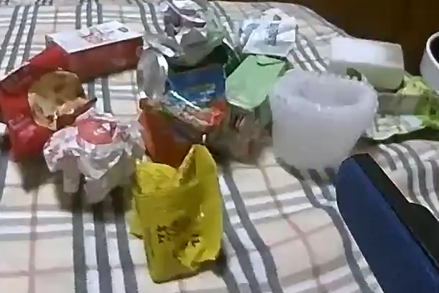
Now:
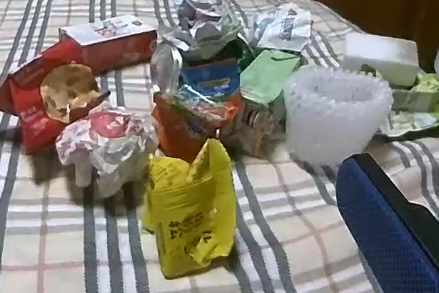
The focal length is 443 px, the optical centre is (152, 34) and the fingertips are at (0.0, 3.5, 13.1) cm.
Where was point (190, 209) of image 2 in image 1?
[177, 214]
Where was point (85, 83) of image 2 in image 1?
[72, 90]
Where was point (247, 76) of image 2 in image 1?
[232, 82]
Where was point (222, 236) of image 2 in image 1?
[209, 239]
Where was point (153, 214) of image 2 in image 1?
[141, 219]
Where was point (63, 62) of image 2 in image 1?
[50, 69]
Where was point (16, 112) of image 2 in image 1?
[4, 120]
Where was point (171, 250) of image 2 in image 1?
[160, 254]
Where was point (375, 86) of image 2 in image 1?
[360, 90]
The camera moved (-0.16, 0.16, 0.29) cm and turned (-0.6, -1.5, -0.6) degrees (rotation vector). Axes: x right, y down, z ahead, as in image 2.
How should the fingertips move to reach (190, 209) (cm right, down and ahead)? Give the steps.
Match in image 1: (177, 214)
Lens distortion: too large to triangulate
Estimated depth ≈ 20.6 cm
Right of the camera ≈ 1.8 cm
Down from the camera ≈ 8.7 cm
From the fingertips = (right, down, depth) − fingertips = (1.8, 8.7, 20.6) − (0.0, 3.5, 13.1) = (1.8, 5.2, 7.5) cm
If I closed now, would that point be between the fingertips? no
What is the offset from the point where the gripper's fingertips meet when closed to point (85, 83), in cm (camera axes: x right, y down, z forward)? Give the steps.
Match in image 1: (72, 90)
Lens distortion: small
Corrected for the turn = (72, 90) rotated by (0.6, 1.5, 0.6) degrees = (83, 84)
Parallax in x = 83 − 85 = -2 px, too small to triangulate
Estimated depth ≈ 31.3 cm
Right of the camera ≈ -4.8 cm
Down from the camera ≈ 3.6 cm
From the fingertips = (right, down, depth) − fingertips = (-4.8, 3.6, 31.3) − (0.0, 3.5, 13.1) = (-4.8, 0.1, 18.2) cm
If I closed now, would that point be between the fingertips? no
